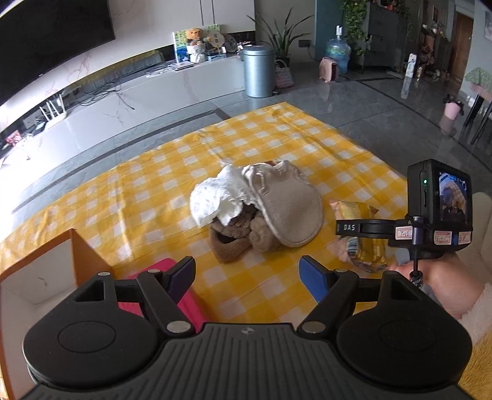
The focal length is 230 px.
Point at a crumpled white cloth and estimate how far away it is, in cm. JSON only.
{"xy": [215, 200], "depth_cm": 30.0}
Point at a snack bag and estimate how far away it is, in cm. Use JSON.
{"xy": [369, 249], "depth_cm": 26.2}
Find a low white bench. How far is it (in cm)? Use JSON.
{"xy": [123, 102], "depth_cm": 127.1}
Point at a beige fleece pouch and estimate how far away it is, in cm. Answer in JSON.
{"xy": [289, 212], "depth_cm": 31.5}
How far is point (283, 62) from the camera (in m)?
1.60
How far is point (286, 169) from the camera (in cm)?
36.2
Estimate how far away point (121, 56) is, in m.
1.22
